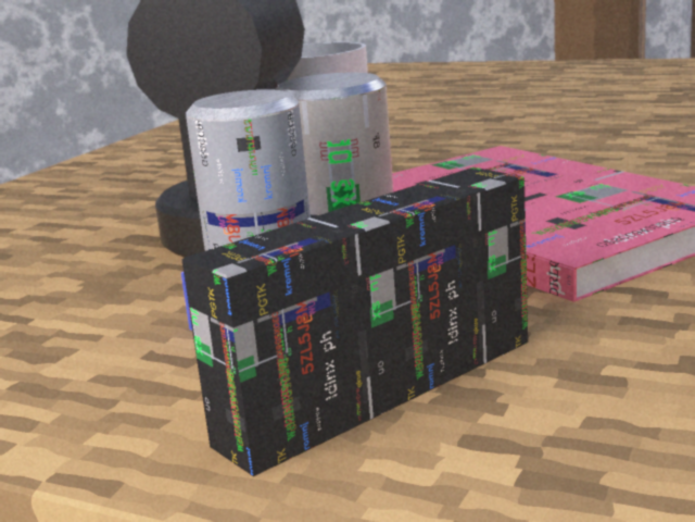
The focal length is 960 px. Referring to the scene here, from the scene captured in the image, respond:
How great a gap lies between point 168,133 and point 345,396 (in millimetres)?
721

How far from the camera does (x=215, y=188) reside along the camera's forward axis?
1.442 feet

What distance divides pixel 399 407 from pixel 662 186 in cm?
31.4

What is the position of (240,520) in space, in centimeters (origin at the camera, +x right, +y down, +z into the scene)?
(-4.0, 9.8, 36.0)

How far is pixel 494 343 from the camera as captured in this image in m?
0.47

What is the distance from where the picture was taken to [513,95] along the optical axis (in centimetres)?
111.5

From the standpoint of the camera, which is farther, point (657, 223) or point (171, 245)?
point (171, 245)

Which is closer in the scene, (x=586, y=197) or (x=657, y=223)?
(x=657, y=223)

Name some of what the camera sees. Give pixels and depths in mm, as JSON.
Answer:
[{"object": "box", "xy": [355, 312], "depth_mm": 403}]

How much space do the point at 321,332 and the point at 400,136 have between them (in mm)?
589

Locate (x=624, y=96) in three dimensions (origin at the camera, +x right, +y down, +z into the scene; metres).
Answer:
(0.306, -0.181, 1.054)

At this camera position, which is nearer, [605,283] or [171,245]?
[605,283]

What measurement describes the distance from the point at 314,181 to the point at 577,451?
0.742 feet

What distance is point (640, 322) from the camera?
496mm

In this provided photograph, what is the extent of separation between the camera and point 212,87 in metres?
0.61

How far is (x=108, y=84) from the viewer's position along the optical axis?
280.3 cm

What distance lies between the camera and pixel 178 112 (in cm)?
62.1

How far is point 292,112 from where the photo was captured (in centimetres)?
43.9
